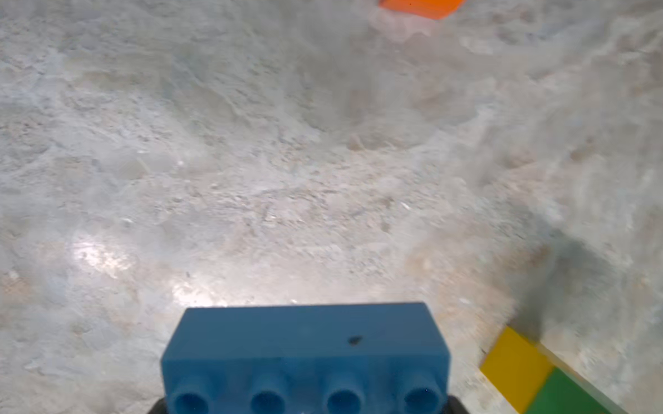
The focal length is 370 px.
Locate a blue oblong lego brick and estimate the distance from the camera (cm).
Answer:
(304,397), 8.3 cm

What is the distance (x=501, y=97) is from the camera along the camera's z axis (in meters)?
0.205

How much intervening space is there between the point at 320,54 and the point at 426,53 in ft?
0.178

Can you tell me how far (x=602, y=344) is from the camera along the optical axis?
0.264 metres

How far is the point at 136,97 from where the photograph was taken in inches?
6.48

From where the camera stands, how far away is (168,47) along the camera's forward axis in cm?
16.3

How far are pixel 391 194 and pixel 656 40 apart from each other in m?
0.168

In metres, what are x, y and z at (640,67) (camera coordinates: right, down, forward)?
(0.171, -0.073, 0.220)

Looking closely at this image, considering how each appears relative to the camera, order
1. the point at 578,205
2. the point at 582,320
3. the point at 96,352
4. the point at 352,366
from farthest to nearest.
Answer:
the point at 582,320, the point at 578,205, the point at 96,352, the point at 352,366

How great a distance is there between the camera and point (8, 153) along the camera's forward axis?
158mm

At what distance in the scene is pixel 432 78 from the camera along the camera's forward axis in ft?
0.638

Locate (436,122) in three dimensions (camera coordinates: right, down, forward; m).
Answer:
(0.054, -0.041, 0.200)

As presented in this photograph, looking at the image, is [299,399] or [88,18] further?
[88,18]

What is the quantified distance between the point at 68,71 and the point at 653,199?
32.9 centimetres

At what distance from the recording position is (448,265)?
22.3cm

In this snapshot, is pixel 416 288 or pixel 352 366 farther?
pixel 416 288

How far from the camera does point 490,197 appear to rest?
0.218 metres

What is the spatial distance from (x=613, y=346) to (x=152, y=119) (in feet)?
1.034
